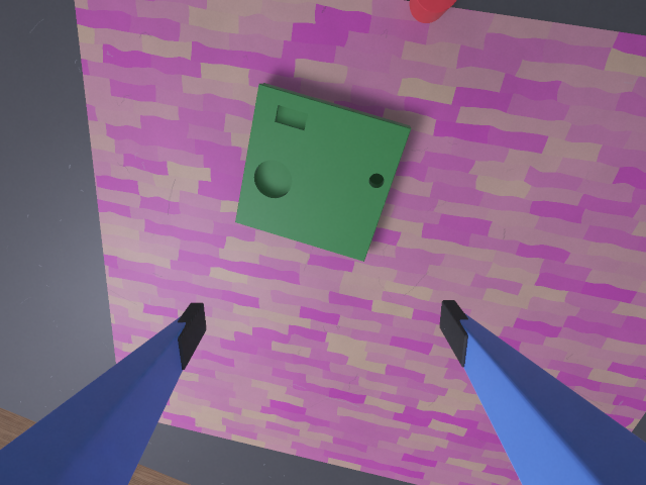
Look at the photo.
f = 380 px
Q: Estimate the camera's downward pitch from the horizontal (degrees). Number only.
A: 64
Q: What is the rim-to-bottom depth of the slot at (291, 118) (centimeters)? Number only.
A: 0.3
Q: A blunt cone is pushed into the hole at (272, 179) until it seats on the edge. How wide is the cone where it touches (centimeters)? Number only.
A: 2.6
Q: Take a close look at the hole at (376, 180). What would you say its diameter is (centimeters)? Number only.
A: 0.9
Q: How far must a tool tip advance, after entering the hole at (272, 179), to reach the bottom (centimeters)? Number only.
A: 0.6
